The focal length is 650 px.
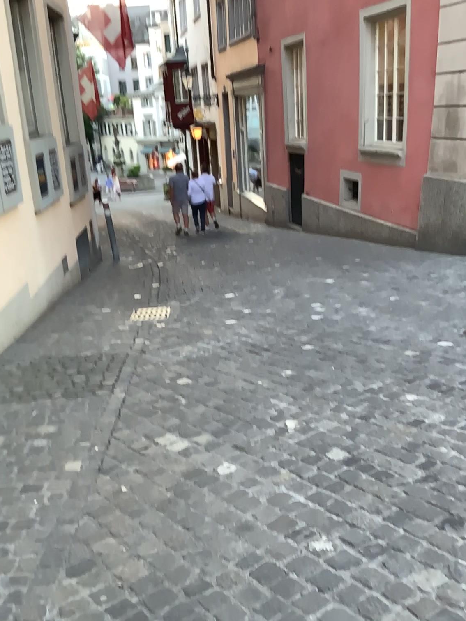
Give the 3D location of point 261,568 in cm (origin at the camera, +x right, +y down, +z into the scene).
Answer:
(10, 88, 222)

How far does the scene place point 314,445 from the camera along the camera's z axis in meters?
3.17

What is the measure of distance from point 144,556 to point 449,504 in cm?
119

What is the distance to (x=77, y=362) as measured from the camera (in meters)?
4.89

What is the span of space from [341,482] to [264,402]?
1.07 meters

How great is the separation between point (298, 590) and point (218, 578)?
28 centimetres

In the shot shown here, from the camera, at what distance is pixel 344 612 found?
198 cm

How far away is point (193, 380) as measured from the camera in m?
4.26

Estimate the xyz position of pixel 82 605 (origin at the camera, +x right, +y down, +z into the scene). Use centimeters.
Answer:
(-48, 95, 212)

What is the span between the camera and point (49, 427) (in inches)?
144

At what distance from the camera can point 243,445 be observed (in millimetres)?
3231

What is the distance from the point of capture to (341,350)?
467cm

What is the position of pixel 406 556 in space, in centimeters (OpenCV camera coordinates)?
(59, 84, 223)

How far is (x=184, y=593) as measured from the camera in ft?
7.00

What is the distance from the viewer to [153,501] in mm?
2756
